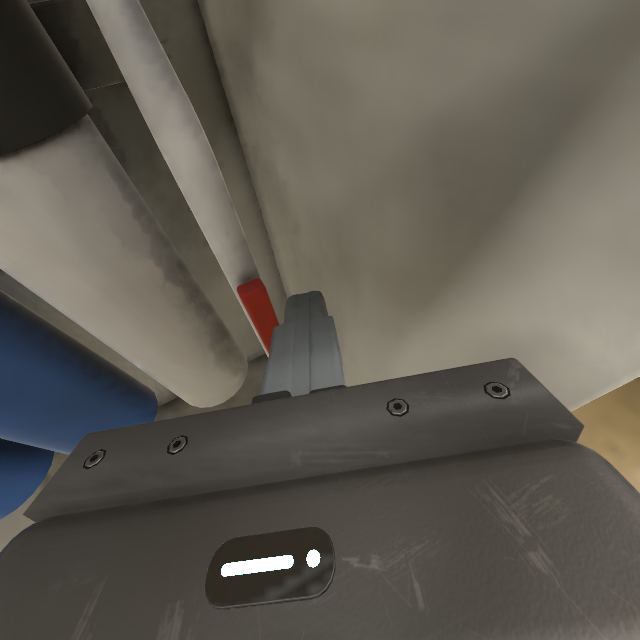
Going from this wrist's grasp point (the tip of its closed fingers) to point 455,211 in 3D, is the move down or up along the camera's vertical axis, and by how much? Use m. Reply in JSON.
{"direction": "up", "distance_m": 0.036}

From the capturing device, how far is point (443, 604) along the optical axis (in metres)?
0.033

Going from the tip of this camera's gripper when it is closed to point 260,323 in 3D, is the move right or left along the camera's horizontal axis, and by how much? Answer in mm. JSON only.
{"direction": "left", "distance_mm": 31}

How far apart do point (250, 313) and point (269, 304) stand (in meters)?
0.013

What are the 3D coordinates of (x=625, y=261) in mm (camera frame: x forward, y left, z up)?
(68, -77, 15)

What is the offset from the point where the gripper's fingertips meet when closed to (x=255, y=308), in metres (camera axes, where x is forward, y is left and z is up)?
(0.009, 0.032, 0.000)

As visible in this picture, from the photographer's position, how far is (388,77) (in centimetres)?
10.7

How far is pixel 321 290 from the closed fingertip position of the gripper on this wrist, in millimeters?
183

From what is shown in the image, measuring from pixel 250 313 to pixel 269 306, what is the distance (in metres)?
0.012

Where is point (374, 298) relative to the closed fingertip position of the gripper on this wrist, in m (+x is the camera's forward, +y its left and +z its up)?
(0.056, -0.049, 0.010)

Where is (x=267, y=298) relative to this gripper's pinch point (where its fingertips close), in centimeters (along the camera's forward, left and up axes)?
(0.9, 2.4, 0.6)

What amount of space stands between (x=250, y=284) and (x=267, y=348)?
5.8cm

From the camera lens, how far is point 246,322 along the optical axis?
612 millimetres

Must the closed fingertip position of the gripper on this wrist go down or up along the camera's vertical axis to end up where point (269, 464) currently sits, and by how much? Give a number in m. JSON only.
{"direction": "down", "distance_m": 0.035}

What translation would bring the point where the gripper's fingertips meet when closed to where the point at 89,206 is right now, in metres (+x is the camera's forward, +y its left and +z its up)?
(0.006, 0.128, 0.060)

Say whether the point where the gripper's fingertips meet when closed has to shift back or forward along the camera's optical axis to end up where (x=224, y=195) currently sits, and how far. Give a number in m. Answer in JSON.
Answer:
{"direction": "back", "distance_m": 0.025}

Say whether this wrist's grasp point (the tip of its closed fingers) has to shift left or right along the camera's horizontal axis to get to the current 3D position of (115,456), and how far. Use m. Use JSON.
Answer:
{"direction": "left", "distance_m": 0.041}

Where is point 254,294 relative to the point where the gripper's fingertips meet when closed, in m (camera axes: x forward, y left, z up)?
(0.002, 0.030, 0.008)

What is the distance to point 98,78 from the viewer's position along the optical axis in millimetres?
186

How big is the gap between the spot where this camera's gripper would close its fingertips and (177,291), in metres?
0.142
